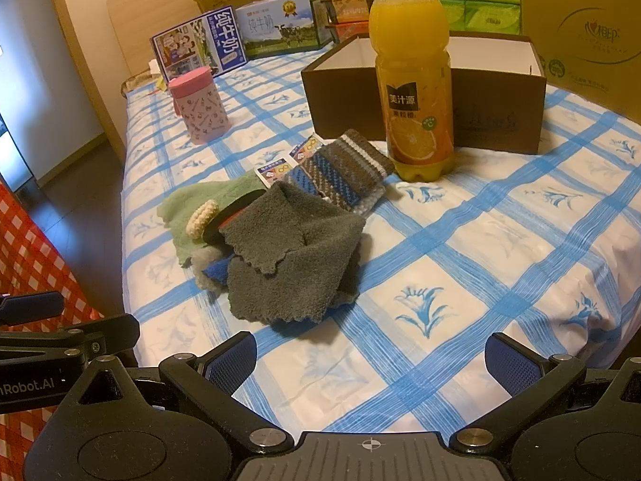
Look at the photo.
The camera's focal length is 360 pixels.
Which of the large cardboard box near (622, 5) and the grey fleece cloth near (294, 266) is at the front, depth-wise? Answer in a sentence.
In this photo, of the large cardboard box near (622, 5) and the grey fleece cloth near (294, 266), the one closer to the camera is the grey fleece cloth.

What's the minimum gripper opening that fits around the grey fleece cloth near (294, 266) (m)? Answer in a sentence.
The physical width of the grey fleece cloth near (294, 266) comes out to 0.123 meters.

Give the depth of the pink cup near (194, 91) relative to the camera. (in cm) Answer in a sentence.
The depth of the pink cup near (194, 91) is 54.2 centimeters.

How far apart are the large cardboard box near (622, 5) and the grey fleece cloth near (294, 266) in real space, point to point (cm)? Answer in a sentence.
The segment joining the large cardboard box near (622, 5) and the grey fleece cloth near (294, 266) has a length of 64.8 centimeters.

